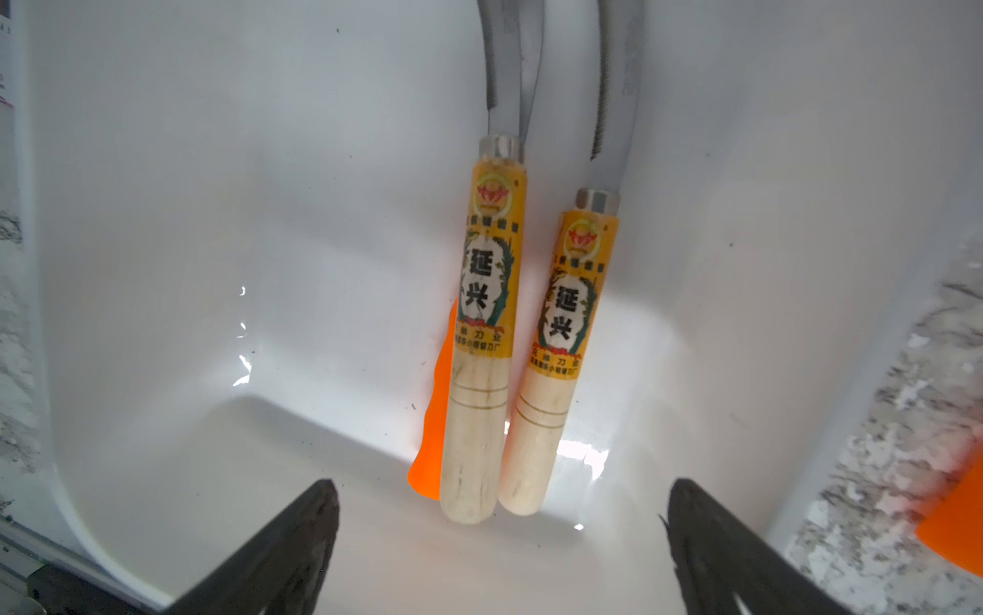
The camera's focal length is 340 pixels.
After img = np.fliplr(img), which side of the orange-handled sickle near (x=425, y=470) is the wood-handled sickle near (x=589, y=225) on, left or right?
left
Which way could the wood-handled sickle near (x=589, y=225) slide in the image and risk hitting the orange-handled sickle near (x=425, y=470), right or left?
left
